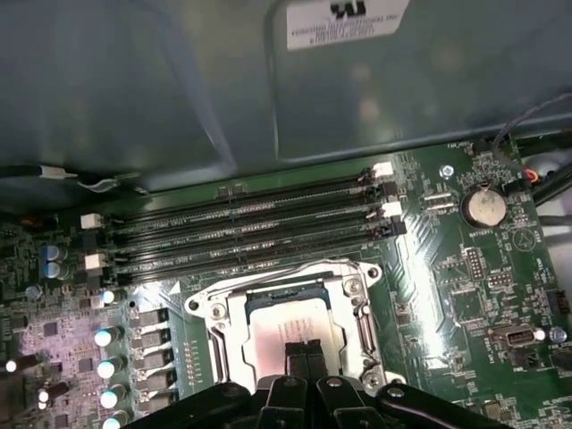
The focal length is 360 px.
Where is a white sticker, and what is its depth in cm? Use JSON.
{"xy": [318, 22], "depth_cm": 8.7}
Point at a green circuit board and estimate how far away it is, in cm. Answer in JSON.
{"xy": [461, 281], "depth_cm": 18.5}
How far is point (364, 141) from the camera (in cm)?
18.0
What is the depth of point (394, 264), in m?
0.186
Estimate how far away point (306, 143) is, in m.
0.169
